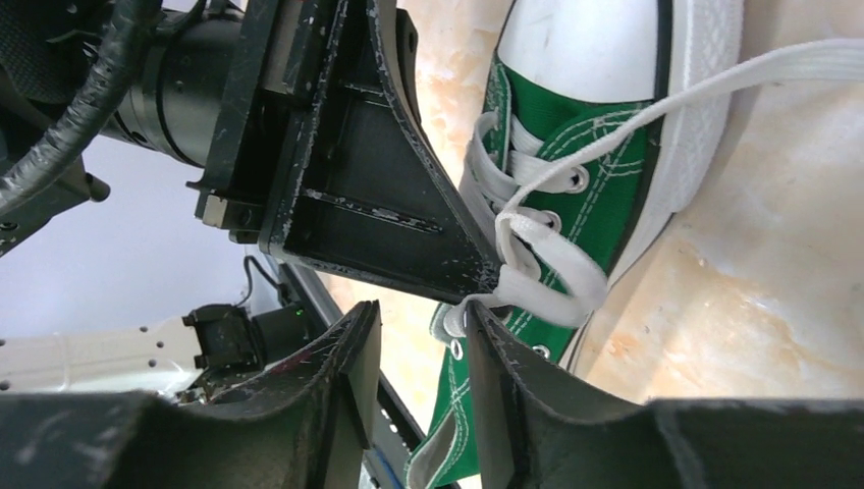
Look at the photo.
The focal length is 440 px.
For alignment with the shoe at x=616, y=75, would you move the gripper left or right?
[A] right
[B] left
A
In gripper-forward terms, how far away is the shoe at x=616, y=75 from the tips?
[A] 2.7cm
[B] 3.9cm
B
